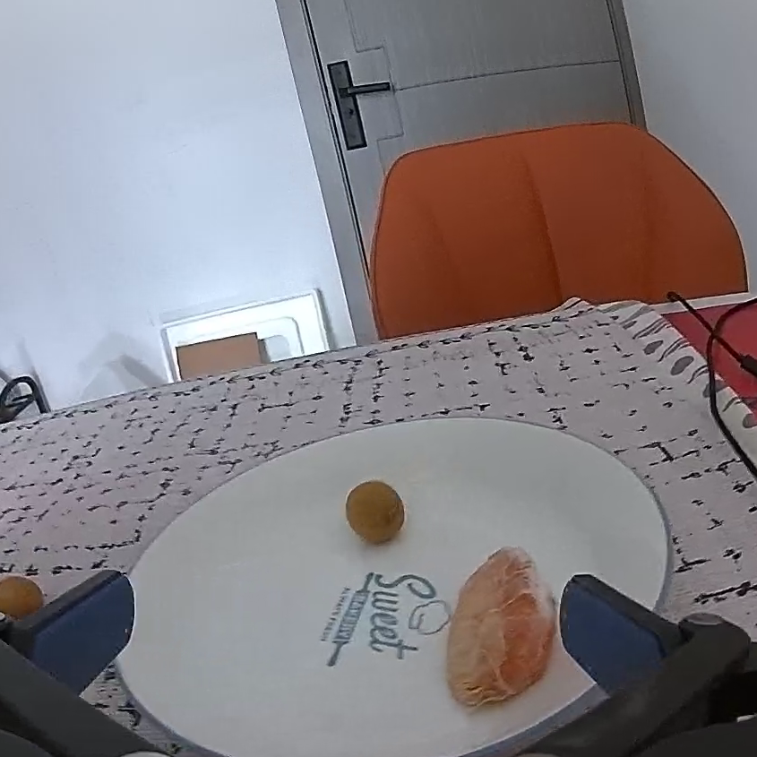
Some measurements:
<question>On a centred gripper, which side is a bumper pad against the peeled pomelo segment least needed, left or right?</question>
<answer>left</answer>
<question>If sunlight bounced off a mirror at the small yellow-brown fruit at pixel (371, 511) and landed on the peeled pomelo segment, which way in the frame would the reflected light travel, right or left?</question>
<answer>right</answer>
